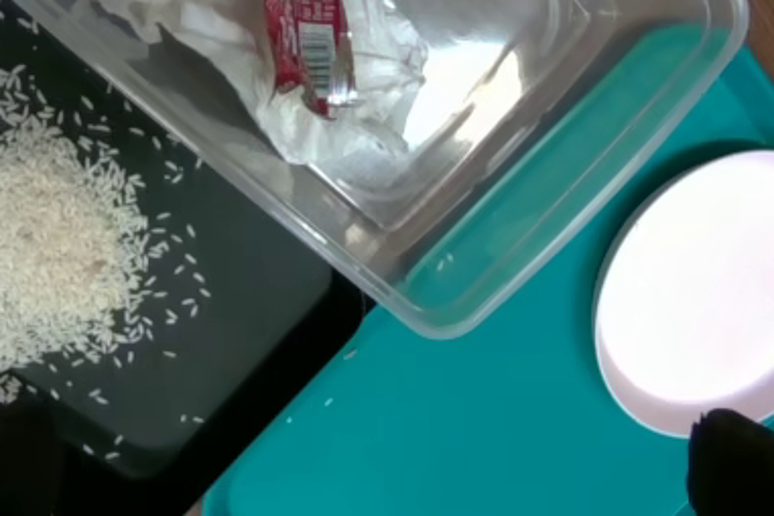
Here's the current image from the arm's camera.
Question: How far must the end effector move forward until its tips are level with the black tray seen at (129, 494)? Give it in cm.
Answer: Roughly 18.1 cm

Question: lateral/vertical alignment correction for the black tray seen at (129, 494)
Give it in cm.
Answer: 13.7 cm to the left, 23.0 cm down

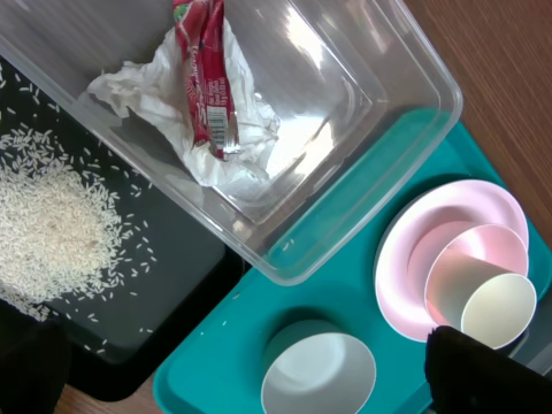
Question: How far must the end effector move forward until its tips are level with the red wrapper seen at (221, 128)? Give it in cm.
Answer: Roughly 20.9 cm

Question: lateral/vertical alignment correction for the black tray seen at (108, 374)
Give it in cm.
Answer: 13.6 cm to the left, 23.0 cm down

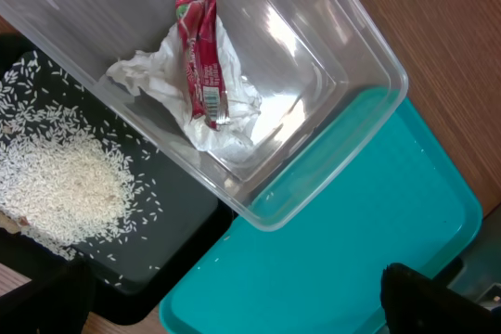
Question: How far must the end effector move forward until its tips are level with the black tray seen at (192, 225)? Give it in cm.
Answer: Roughly 22.2 cm

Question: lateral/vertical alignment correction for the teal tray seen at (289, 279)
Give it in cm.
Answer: 6.7 cm to the right, 24.6 cm down

